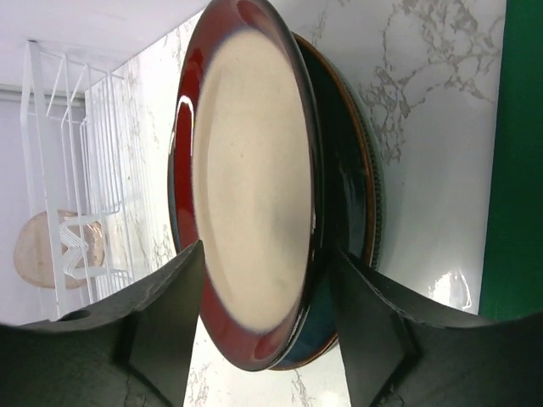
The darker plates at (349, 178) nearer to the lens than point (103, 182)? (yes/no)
Yes.
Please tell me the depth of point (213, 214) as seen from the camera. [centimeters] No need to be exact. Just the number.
26
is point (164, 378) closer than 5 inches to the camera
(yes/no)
Yes.
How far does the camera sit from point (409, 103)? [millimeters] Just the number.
161
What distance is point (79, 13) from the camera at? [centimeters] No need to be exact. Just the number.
32
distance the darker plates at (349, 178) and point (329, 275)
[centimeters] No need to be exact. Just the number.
4
